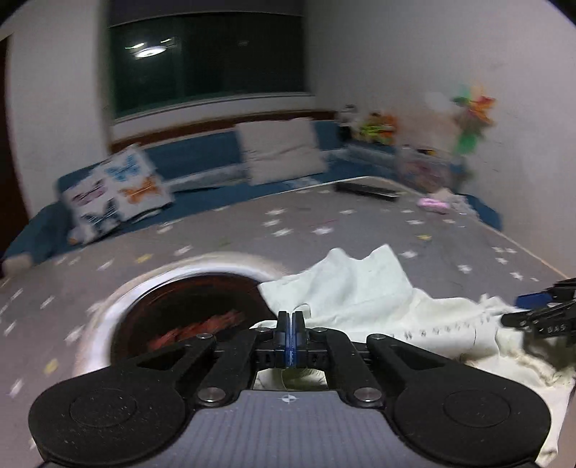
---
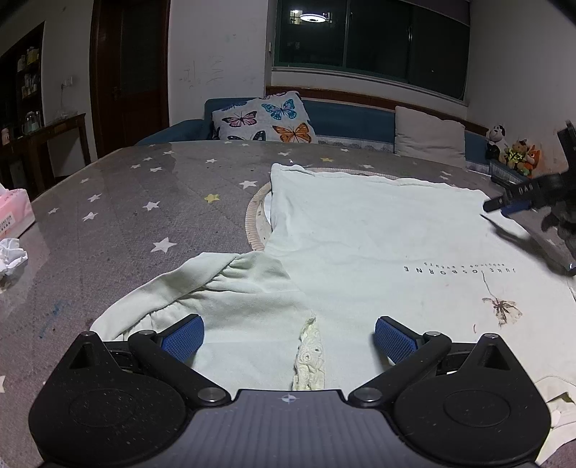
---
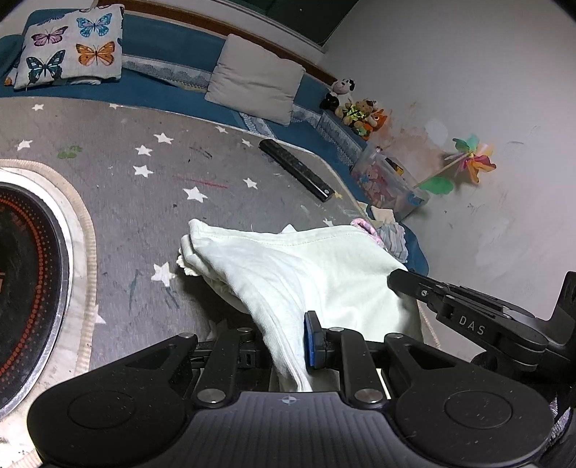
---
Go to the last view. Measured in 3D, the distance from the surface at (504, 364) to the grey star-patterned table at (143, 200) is 0.34 m.
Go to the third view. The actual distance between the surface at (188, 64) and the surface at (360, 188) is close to 1.29 m.
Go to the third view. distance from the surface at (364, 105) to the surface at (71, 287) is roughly 2.01 m
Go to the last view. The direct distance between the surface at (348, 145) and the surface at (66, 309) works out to 1.76 m.
